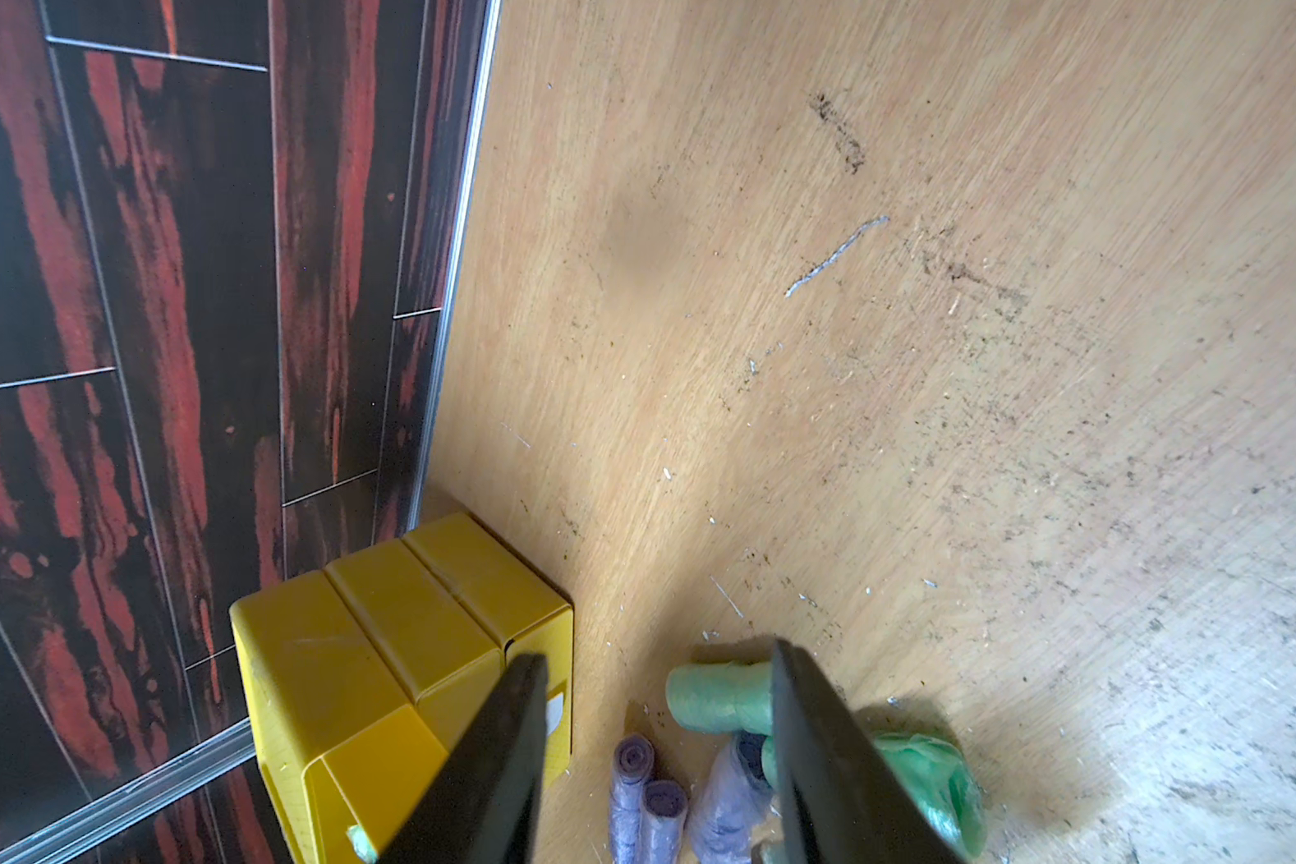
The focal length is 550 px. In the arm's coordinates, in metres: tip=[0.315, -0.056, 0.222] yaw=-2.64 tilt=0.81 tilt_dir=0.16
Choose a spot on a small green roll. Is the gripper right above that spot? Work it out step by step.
Small green roll: at (719, 697)
Where the gripper would land: (993, 412)
Gap right in the image ~ -0.123 m
Gap up in the image ~ -0.201 m
Image right, in the arm's axes = (cos(yaw), sin(yaw)) = (cos(-2.64), sin(-2.64)) = (-0.877, -0.481)
Image up, in the arm's axes = (-sin(yaw), cos(yaw)) = (0.481, -0.877)
Move = gap right * image right + gap up * image up = -0.123 * (-0.877, -0.481) + (-0.201) * (0.481, -0.877) = (0.011, 0.235) m
Target = tip + move = (0.315, -0.056) + (0.011, 0.235) = (0.326, 0.179) m
Length of the move = sqrt(0.011**2 + 0.235**2) = 0.235 m
Lined up (within 0.02 m)? 0.235 >= 0.02, so no
